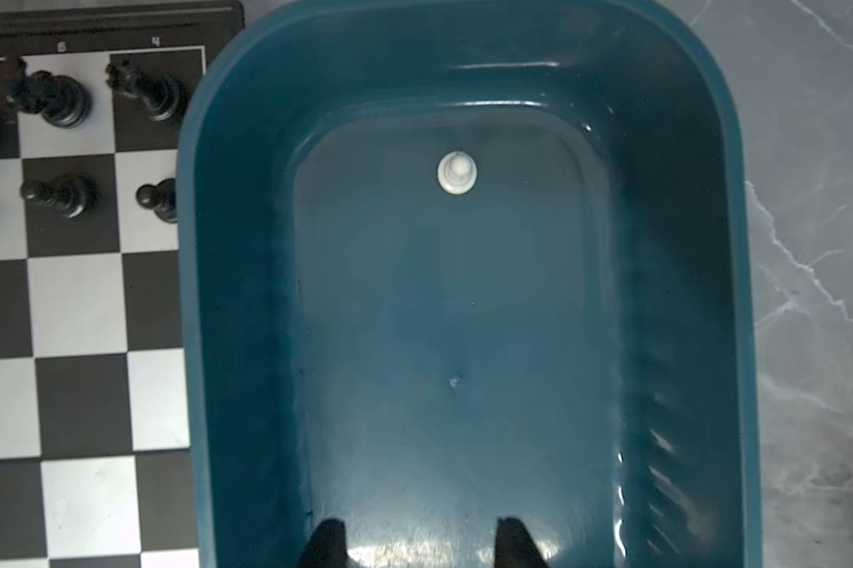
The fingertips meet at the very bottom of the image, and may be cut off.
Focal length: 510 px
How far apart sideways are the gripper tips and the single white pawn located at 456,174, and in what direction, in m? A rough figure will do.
That's 0.02 meters to the right.
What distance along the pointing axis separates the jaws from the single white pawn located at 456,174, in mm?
135 millimeters from the fingertips.
